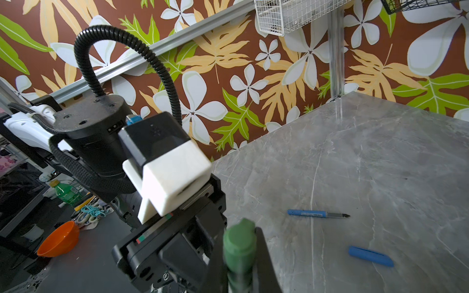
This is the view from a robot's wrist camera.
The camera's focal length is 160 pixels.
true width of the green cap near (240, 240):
1.3 centimeters.
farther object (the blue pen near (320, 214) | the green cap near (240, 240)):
The blue pen.
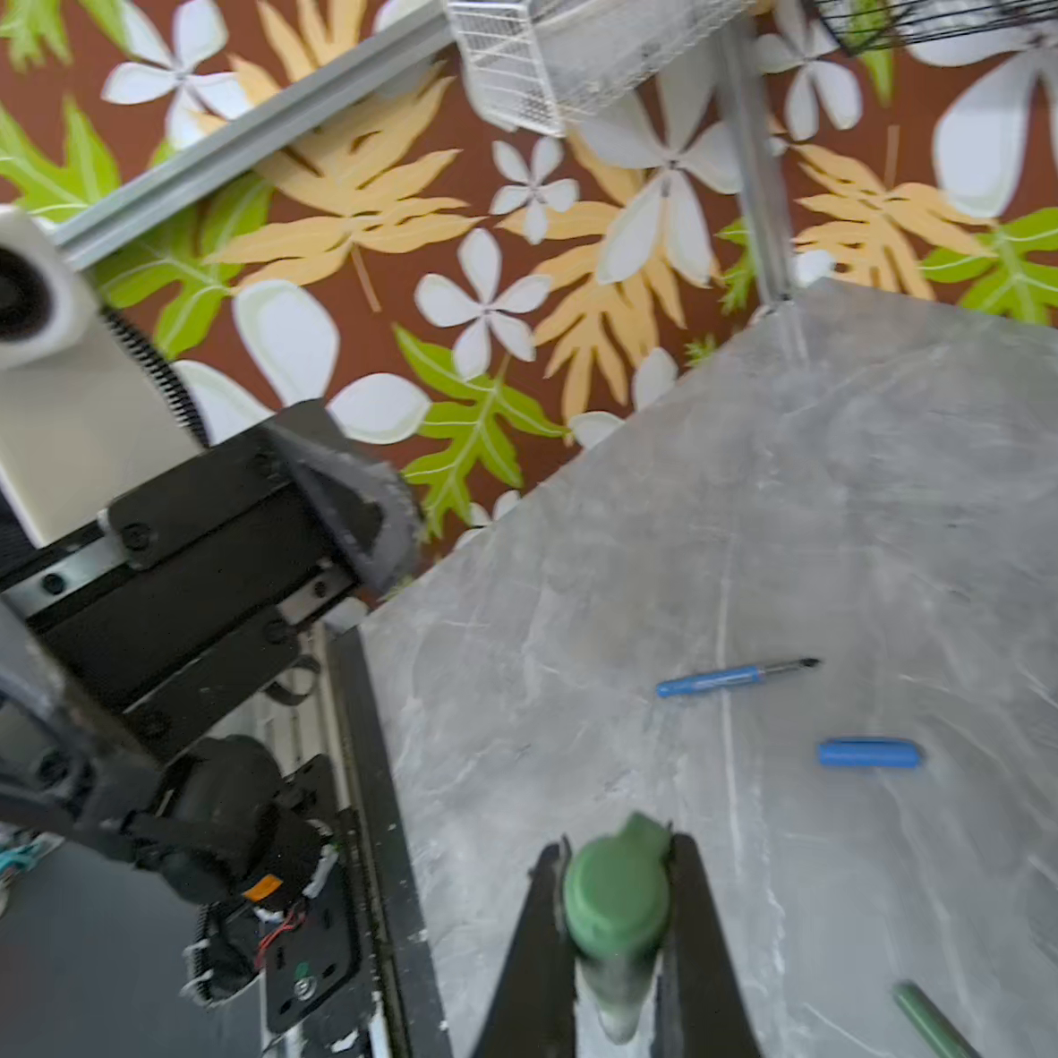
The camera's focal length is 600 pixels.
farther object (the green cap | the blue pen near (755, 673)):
The blue pen.
